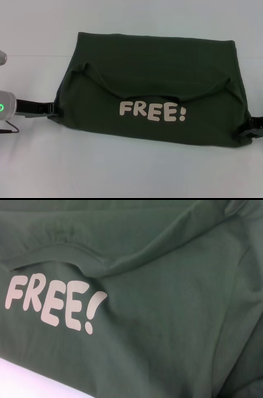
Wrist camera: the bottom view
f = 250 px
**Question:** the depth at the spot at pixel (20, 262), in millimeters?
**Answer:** 353 millimeters

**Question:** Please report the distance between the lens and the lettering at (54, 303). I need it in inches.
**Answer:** 12.1 inches

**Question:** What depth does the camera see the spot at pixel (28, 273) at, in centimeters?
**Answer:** 34.1 centimeters

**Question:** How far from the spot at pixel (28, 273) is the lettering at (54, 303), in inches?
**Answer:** 2.7 inches

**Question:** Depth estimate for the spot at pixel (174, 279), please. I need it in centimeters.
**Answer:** 23.5 centimeters

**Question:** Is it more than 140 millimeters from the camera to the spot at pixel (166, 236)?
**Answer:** yep

